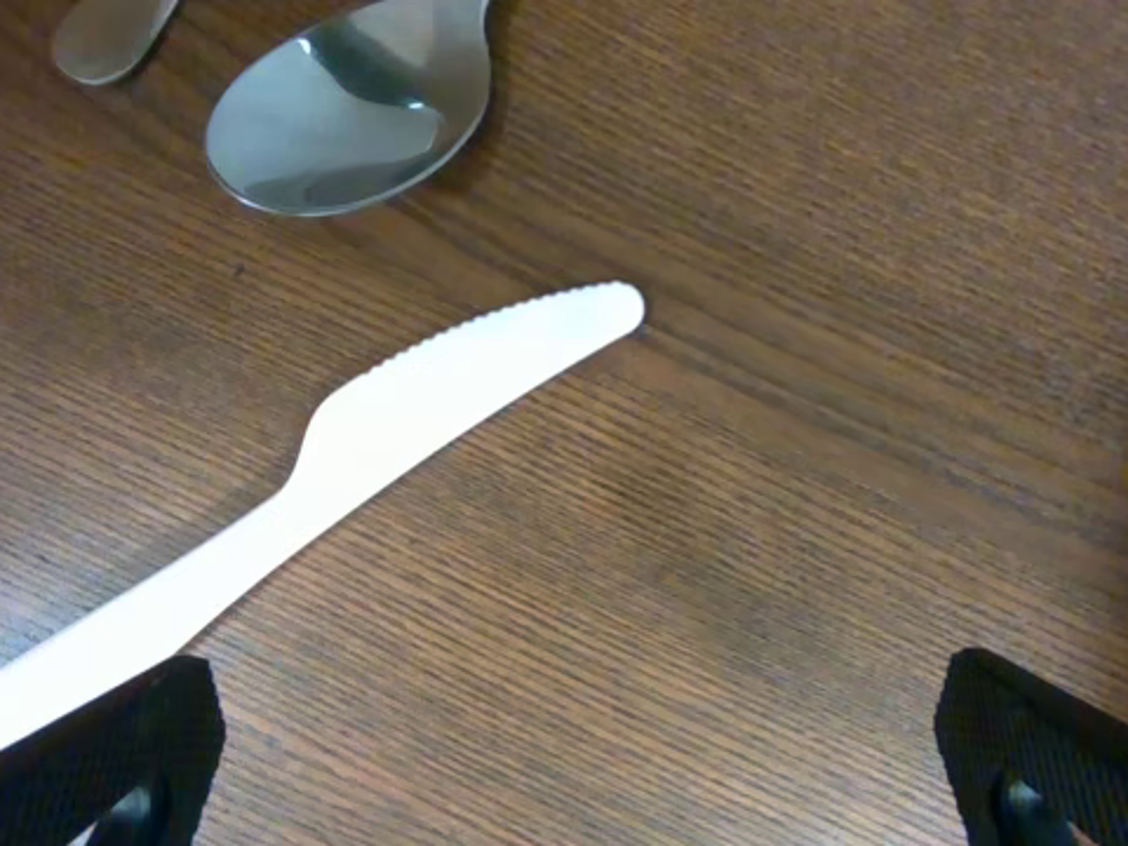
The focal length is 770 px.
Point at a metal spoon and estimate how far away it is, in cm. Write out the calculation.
Location: (351, 113)
Endpoints: (209, 161), (491, 62)
Span in the image = sqrt((491 - 209)^2 + (161 - 62)^2) = 299 px
True span ≈ 6.3 cm
Distance from the camera = focal length * true span / span in the image = 770 * 6.3 / 299 = 16.2 cm
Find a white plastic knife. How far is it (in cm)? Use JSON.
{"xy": [428, 395], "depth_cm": 16.0}
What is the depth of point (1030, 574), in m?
0.159
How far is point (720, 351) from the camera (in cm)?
16.2
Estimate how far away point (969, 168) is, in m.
0.164
